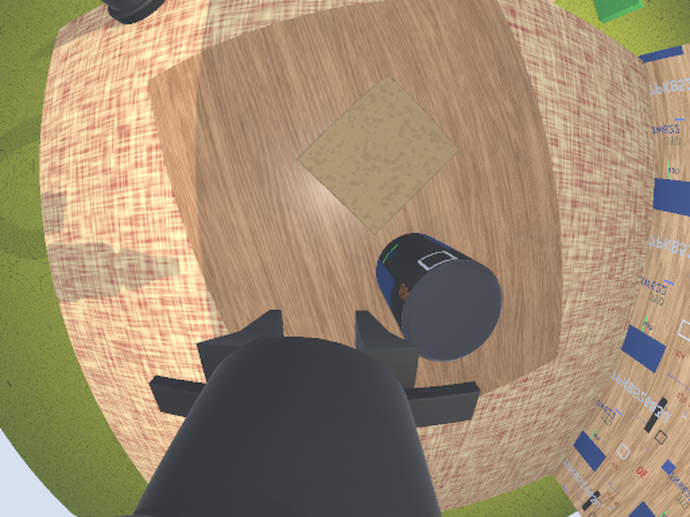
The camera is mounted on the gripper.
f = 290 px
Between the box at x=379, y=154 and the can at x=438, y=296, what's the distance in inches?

3.7 inches.

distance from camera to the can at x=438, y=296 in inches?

6.6 inches.

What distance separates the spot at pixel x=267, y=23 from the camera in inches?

8.3 inches.

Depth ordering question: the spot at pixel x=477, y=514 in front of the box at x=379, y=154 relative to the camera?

No.

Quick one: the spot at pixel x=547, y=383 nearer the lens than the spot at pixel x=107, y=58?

No.

